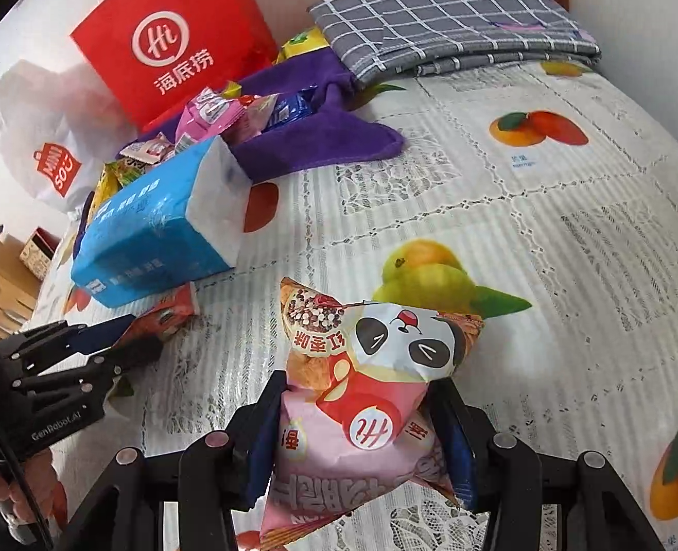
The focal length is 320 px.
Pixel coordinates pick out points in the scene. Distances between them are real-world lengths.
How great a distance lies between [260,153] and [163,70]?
0.921ft

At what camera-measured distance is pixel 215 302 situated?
0.194 meters

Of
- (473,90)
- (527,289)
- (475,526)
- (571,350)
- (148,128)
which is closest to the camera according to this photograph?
(475,526)

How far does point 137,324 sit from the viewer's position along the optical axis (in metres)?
0.175

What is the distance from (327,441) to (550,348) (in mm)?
102

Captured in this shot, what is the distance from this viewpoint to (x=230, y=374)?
0.159m

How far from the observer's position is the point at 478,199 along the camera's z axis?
169 millimetres

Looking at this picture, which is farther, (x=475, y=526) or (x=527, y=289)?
(x=527, y=289)

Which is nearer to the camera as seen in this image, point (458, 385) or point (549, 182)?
point (458, 385)

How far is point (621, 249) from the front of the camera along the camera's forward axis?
0.398 ft

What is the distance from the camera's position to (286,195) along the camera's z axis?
226 millimetres

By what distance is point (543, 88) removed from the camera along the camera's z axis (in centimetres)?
21.7

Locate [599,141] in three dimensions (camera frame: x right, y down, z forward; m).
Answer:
(0.193, -0.107, 0.164)

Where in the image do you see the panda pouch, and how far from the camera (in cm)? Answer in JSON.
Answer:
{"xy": [370, 385], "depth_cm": 8.4}

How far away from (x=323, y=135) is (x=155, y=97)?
0.335 m

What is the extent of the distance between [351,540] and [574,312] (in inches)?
5.61

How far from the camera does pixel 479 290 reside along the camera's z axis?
140mm

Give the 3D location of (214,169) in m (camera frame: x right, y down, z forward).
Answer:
(-0.086, -0.074, 0.199)
